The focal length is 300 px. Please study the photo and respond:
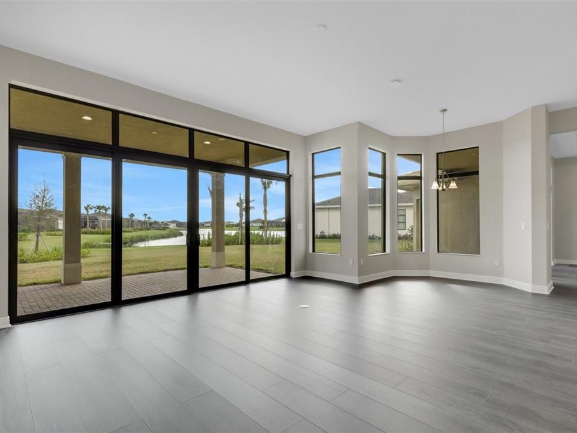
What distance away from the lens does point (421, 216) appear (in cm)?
692

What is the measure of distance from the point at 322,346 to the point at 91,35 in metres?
4.08

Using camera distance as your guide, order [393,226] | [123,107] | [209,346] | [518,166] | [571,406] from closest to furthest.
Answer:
[571,406], [209,346], [123,107], [518,166], [393,226]

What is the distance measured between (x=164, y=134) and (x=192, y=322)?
302 centimetres

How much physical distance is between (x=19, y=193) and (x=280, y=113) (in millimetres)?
3973

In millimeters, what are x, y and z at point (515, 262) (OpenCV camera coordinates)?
(4272, 866, 5544)

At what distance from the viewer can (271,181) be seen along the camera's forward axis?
21.4 ft

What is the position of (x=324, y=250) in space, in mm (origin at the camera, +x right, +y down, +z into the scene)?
(812, 757, 6683)

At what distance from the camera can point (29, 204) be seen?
3.82 meters

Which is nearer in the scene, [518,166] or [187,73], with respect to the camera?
[187,73]

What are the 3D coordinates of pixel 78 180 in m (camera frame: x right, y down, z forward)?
(-2.83, -0.48, 4.15)

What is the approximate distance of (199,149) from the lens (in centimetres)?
534

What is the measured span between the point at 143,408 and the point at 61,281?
2.93 meters

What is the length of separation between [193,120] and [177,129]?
305 millimetres

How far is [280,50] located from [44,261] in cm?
390

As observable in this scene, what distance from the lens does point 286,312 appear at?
403 centimetres

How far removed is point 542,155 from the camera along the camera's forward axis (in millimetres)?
5111

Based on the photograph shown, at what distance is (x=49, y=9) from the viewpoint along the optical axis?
9.77 ft

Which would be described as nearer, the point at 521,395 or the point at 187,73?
the point at 521,395

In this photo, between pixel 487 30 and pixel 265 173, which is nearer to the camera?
pixel 487 30

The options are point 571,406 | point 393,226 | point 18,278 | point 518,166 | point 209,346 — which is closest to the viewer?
point 571,406

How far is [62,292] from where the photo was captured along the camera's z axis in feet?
13.2

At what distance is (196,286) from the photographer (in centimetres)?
521
